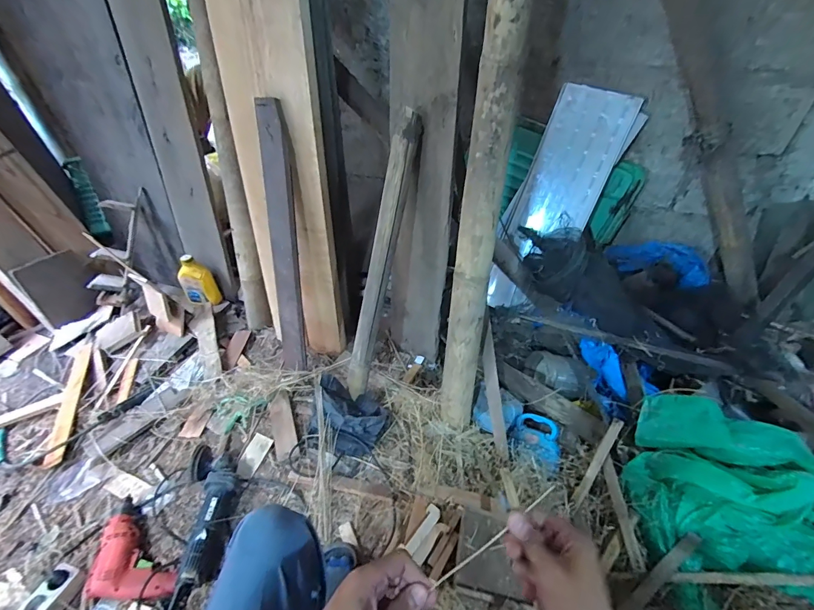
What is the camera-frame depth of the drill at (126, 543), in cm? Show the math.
Edge pixels: (128, 498), (128, 601)
True size across the view ≈ 21.8 cm
Apparent size = 601 − 498 = 103 px
Focal length ≈ 370 px
Distance from the camera = focal length × true size ÷ apparent size = 370 × 21.8 ÷ 103 = 78.3 cm
